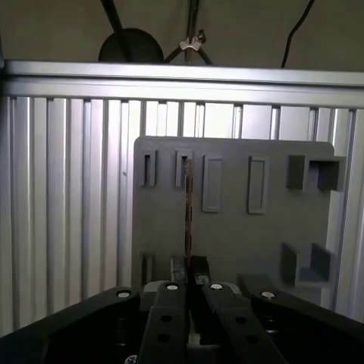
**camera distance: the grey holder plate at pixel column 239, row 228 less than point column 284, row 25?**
yep

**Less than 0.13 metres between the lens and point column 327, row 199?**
nope

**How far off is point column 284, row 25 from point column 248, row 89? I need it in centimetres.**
It's about 102.2 centimetres.

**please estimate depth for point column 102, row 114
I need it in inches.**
I'd say 12.3 inches.

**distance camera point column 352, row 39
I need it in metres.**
I'd say 1.176 metres.

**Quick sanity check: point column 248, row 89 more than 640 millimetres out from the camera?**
nope

